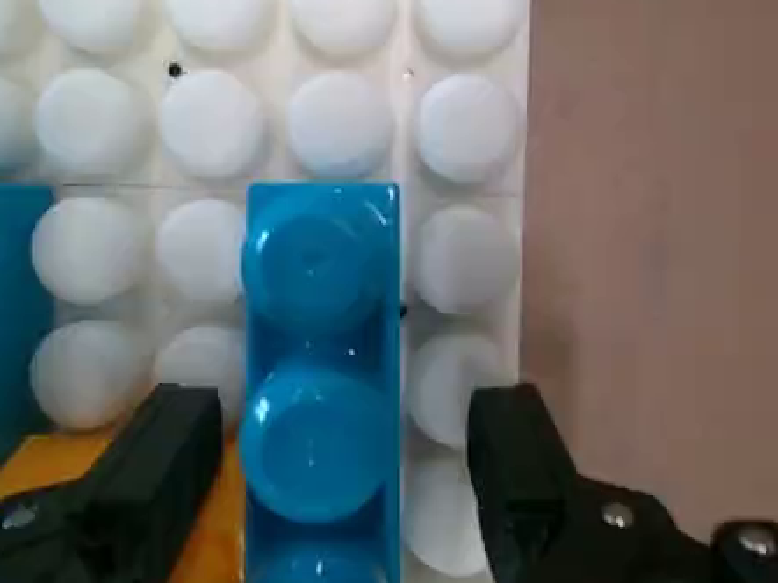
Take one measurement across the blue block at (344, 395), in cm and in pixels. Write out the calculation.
Actual span: about 2.7 cm
Opposite edges: (248, 395), (399, 395)
Span in the image = 399 - 248 = 151 px
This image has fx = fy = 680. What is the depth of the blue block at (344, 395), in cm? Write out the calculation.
Distance from the camera = focal length * actual span / span in the image = 680 * 2.7 / 151 = 12.2 cm
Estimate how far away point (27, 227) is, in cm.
17.0
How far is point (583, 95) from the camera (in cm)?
19.8
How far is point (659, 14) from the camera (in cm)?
19.7
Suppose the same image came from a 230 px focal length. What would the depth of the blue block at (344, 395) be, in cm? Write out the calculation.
Distance from the camera = focal length * actual span / span in the image = 230 * 2.7 / 151 = 4.1 cm
